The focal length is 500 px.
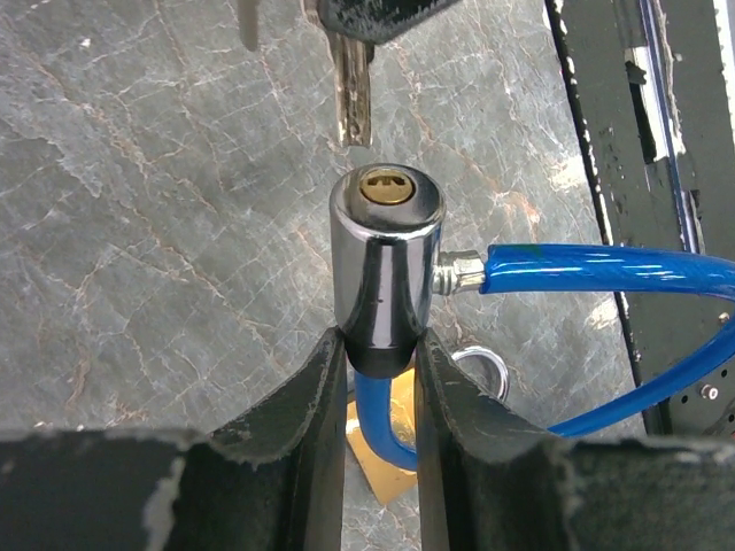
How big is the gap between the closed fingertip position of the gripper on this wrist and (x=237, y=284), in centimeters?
11.3

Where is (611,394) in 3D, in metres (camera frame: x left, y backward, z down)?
(-0.165, -0.327, 0.080)

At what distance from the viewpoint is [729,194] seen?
32.7cm

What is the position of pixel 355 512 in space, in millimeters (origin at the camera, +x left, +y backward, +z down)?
(1, -52, 25)

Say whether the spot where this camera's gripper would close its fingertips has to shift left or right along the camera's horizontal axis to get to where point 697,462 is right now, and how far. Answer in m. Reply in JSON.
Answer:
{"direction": "right", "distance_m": 0.018}

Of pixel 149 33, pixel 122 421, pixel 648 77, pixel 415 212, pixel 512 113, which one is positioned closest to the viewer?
pixel 415 212

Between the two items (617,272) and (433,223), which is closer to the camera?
(433,223)

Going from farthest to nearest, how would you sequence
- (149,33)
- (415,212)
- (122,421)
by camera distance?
(122,421)
(149,33)
(415,212)

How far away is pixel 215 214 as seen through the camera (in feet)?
0.76

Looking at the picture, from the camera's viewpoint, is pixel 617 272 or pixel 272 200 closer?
pixel 617 272

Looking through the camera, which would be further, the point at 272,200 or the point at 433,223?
the point at 272,200

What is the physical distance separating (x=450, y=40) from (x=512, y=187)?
0.09m

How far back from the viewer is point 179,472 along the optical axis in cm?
3.3

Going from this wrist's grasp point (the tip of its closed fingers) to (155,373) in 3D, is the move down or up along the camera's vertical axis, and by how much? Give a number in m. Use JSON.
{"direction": "down", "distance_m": 0.027}

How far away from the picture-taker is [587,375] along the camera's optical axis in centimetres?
31.8

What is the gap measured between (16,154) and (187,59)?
0.259 feet

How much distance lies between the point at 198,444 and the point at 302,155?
0.711ft

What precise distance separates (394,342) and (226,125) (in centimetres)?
15.1

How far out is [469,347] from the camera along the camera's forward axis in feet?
0.92

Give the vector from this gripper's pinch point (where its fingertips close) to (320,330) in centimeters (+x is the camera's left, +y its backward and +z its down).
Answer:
(2.8, -10.7, 0.9)

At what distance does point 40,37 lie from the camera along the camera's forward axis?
201mm

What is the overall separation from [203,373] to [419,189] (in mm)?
175

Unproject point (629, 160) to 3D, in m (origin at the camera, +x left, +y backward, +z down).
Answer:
(-0.163, -0.301, -0.072)

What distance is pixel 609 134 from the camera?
0.960 ft

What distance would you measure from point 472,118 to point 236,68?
0.12m

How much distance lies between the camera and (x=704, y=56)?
302mm

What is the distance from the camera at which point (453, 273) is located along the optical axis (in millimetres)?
117
